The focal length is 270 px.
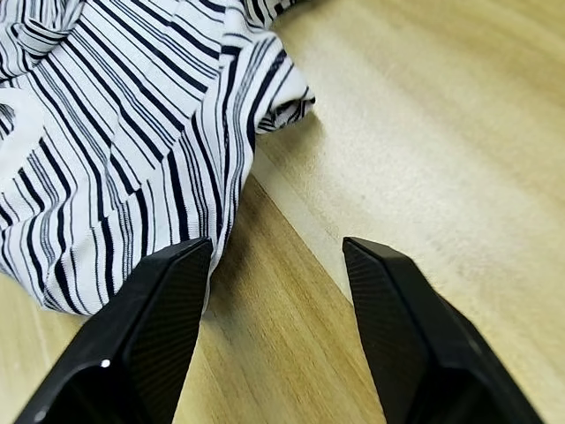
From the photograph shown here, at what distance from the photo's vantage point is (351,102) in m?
0.116

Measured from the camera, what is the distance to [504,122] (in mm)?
95

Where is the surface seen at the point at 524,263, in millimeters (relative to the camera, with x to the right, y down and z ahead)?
(74, 11, 82)

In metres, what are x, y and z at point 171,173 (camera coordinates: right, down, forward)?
(-0.052, -0.026, 0.127)

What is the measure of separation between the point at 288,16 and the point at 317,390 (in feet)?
0.554

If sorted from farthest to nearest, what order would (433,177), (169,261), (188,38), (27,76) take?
(27,76)
(188,38)
(433,177)
(169,261)

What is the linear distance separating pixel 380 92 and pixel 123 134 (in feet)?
0.455

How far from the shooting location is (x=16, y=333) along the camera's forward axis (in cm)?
15.5

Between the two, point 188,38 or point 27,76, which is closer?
point 188,38

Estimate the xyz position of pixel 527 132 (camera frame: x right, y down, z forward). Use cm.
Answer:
(8.4, -3.3, 9.1)

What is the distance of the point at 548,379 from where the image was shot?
7.3 centimetres

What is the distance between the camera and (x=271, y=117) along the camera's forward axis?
11.9cm

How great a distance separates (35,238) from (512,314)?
0.214m

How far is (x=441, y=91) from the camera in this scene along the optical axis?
0.105m

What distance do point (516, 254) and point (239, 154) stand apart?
0.340 ft

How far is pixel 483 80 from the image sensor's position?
3.97 inches

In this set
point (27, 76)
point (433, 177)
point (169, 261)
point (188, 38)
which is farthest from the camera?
point (27, 76)

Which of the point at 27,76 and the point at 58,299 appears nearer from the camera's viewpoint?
the point at 58,299

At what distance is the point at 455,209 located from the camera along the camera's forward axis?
0.304 feet

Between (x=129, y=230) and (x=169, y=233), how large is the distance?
2.0 centimetres

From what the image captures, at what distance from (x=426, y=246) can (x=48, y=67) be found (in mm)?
292

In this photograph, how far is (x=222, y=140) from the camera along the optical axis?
0.119 m

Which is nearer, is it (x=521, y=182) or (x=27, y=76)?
(x=521, y=182)
